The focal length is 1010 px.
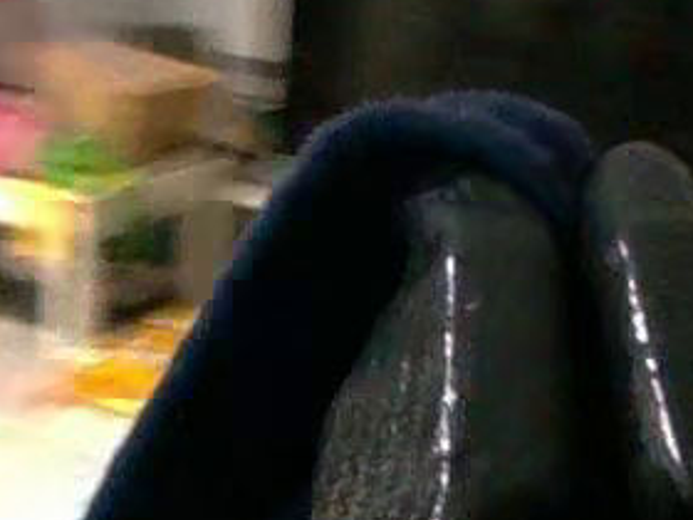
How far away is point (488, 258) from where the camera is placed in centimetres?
7.5

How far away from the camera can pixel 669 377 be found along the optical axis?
63mm

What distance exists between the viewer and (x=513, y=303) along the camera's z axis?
7.1 centimetres

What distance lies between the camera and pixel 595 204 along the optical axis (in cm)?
8.5

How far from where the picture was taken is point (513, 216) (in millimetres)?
82

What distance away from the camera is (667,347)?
0.213ft

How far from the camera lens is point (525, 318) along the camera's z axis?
0.070 m

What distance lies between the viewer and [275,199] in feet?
0.290
